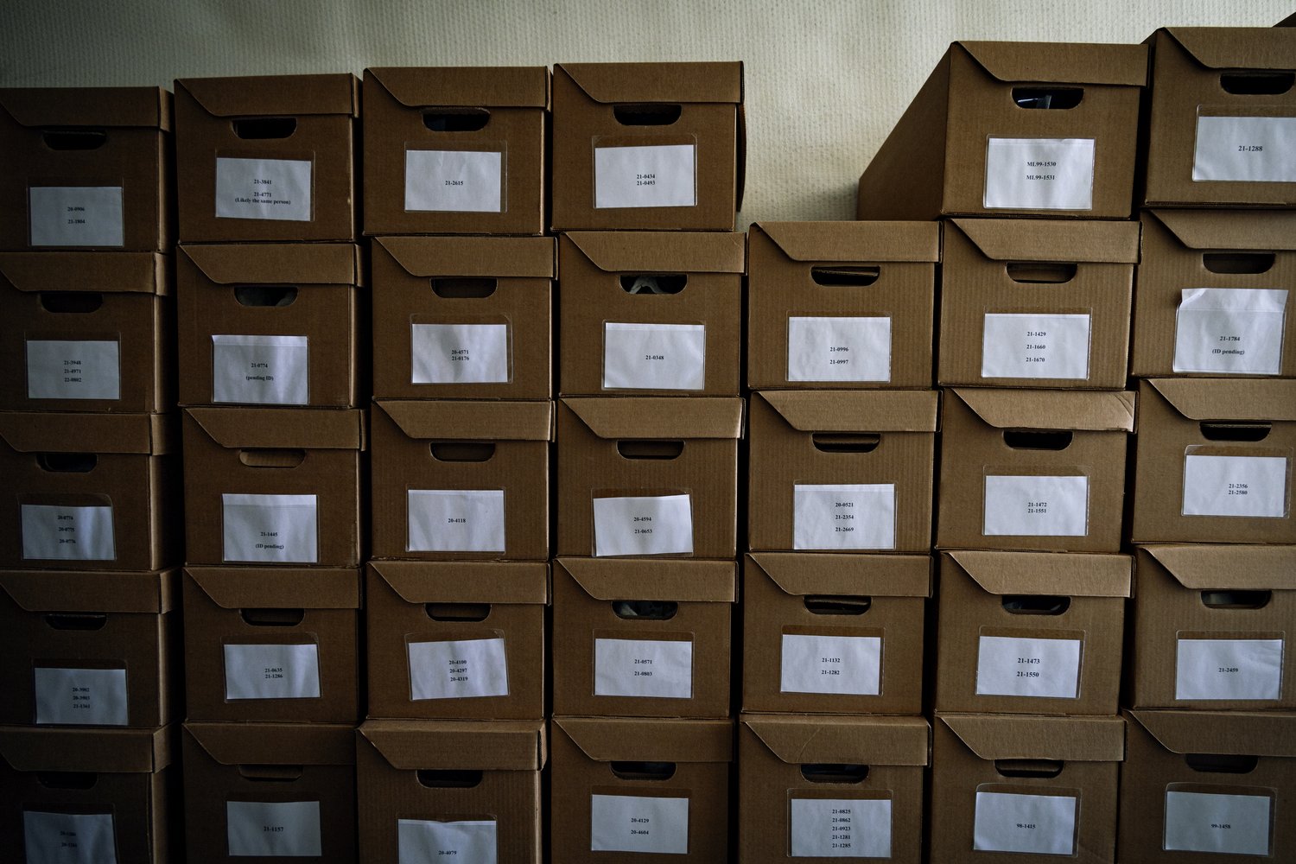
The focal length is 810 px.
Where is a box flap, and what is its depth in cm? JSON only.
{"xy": [842, 739], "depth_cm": 142.1}
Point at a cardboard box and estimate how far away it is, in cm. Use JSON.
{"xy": [1015, 135], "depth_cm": 137.3}
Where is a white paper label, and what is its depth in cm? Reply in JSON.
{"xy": [1034, 346], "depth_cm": 139.5}
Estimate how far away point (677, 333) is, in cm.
143.0
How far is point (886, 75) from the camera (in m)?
1.872
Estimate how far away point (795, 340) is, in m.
1.420
